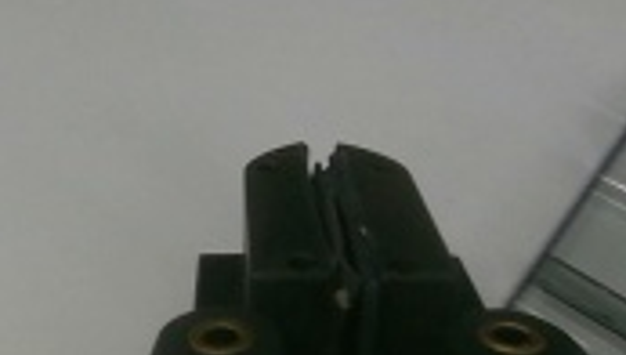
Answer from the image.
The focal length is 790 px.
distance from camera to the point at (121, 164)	0.269 m
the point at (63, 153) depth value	0.271 m
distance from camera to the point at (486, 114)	0.286 m
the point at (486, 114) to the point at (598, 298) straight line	0.078 m
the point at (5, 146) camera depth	0.273 m
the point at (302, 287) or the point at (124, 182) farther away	The point at (124, 182)
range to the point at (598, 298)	0.239 m
